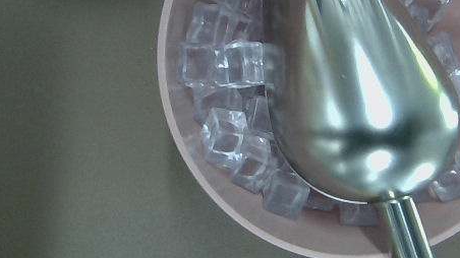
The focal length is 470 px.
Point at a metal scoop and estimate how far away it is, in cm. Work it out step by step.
Position in the image: (363, 105)
Opposite edges: (294, 168), (443, 70)
Span in the image = √((443 − 294)² + (168 − 70)²) = 178 px
True span ≈ 8.8 cm
Distance from the camera = focal length × true span / span in the image = 470 × 8.8 / 178 = 23.2 cm
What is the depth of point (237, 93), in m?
0.26
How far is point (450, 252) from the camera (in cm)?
33.6
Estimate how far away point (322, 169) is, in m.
0.23
